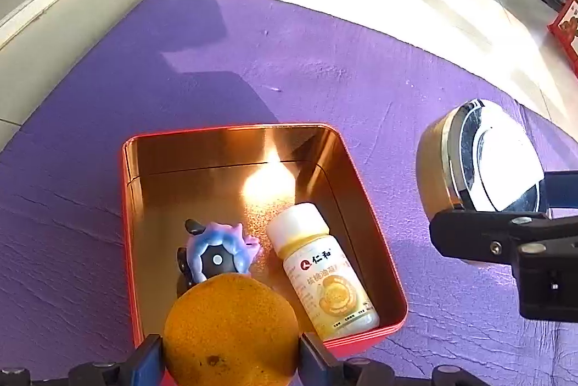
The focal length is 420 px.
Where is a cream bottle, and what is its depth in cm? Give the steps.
Location: (331, 293)
Edge pixels: (294, 287), (347, 259)
Apparent size = √((347 - 294)² + (287 - 259)²) = 60 px
True size ≈ 4.1 cm
Depth = focal length × true size / apparent size = 420 × 4.1 / 60 = 28.7 cm
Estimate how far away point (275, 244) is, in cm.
29.9
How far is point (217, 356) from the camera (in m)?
0.12
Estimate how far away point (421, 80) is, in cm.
47.7
